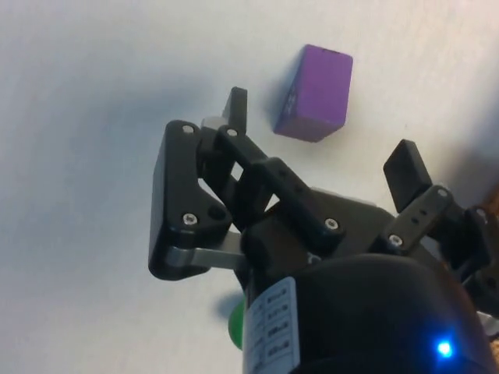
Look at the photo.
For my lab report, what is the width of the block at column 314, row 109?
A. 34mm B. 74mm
A.
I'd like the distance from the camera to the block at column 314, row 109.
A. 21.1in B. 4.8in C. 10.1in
C.
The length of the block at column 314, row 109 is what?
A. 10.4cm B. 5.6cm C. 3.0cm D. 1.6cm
B.
